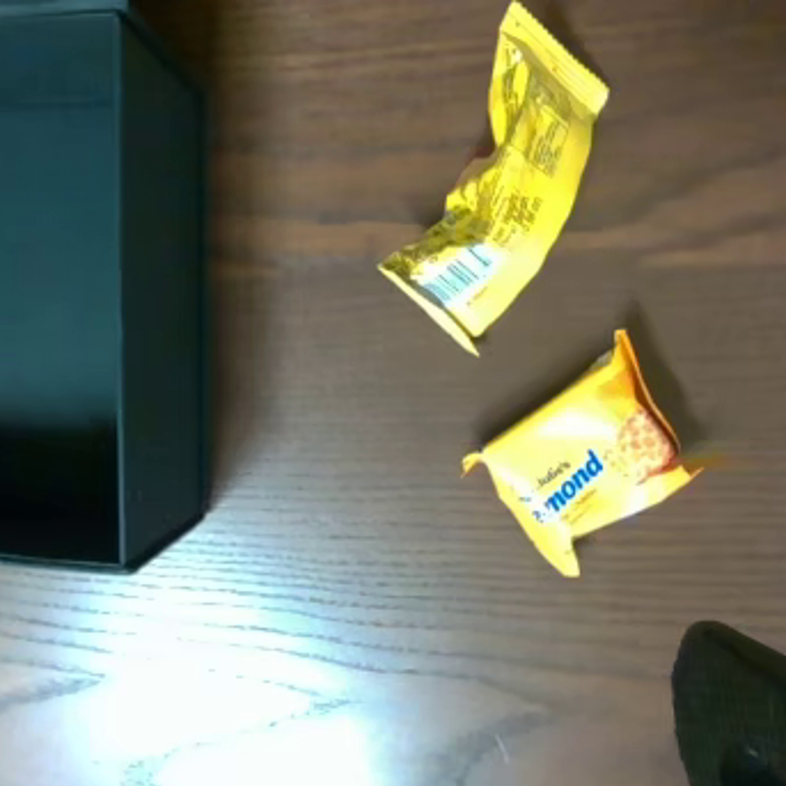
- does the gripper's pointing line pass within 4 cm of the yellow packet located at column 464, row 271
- No.
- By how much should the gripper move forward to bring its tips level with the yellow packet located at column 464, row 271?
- 18.3 cm.
